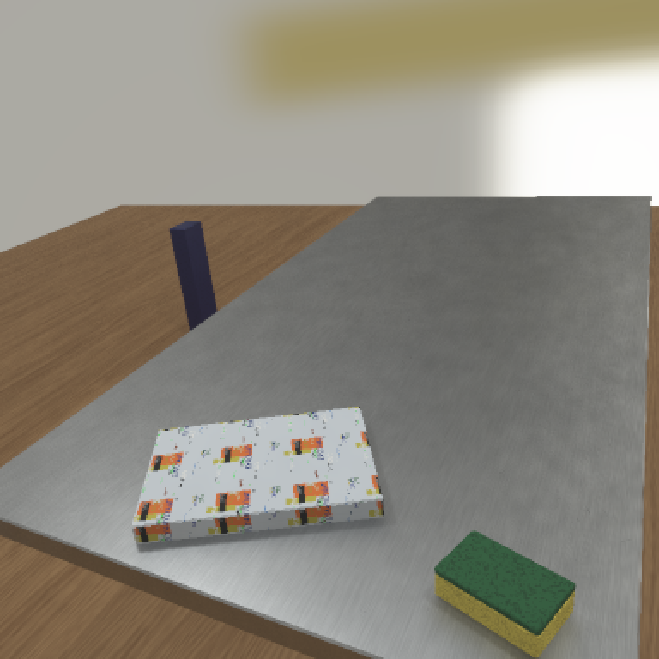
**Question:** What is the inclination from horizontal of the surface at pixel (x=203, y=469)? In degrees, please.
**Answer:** 0

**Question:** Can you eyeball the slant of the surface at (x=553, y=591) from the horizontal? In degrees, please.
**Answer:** 0

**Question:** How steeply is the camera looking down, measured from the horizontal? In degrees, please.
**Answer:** 25

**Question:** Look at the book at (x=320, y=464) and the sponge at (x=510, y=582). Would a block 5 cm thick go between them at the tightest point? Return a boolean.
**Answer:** true

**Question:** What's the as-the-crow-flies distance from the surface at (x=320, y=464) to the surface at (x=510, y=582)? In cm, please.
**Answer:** 22

